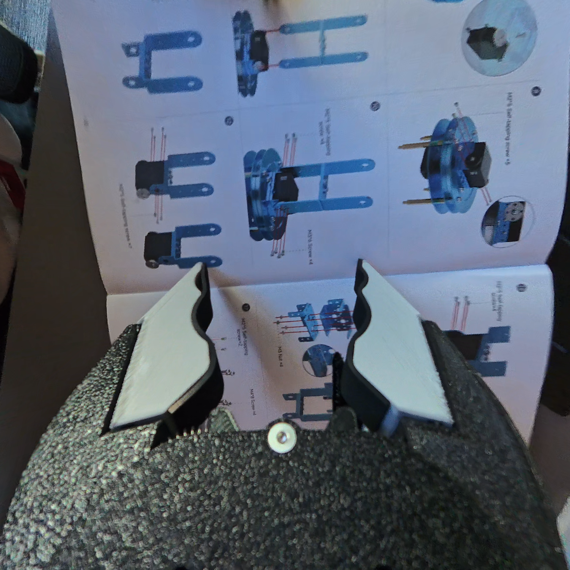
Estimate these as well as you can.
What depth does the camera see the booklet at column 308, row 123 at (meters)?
Looks like 0.141m.

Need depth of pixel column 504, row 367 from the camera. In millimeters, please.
Maybe 166mm.

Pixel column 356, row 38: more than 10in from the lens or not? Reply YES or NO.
NO.

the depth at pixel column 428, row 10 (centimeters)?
Close to 12.9cm.

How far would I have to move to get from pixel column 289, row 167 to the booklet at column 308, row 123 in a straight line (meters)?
It's about 0.026m.

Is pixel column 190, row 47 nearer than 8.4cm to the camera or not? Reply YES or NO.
NO.

